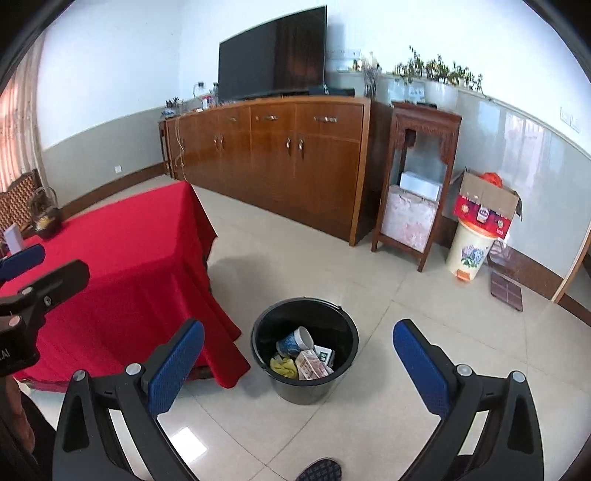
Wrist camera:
Depth comparison between the red-clothed table at pixel (121, 259) and the flowered bin at pixel (467, 255): which is farther?
Answer: flowered bin
So how far away from us is the blue-and-white paper cup at pixel (295, 342) in this picture in cm? Number only.
Answer: 56
Would you say the carved wooden stand at pixel (417, 177) or point (161, 381) is farther from the camera?
Answer: carved wooden stand at pixel (417, 177)
Determine whether the small green-and-white box at pixel (324, 353) is positioned at a distance of less than 100cm from the camera.
Answer: yes
Estimate the distance from the camera to the long wooden sideboard at pixel (281, 162). In cm, please. Number only.
Answer: 126
What is the depth value of the yellow rag at pixel (283, 367) in cm? Number only.
Answer: 54
How far do you reckon the yellow rag at pixel (283, 367) is from the blue-and-white paper cup at pixel (295, 342) in cm? Number only.
Answer: 8
